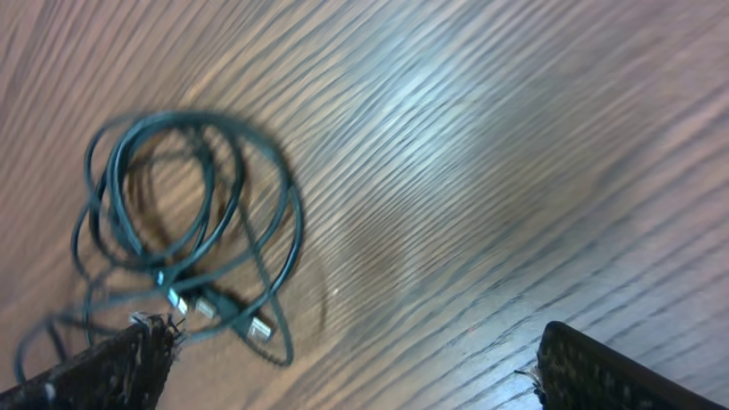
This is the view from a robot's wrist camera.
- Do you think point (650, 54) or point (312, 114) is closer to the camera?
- point (650, 54)
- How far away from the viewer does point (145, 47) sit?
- roughly 0.216 m
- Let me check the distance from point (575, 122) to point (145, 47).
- roughly 0.235 m
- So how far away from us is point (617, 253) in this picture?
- roughly 0.163 m
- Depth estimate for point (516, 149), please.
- roughly 0.169 m
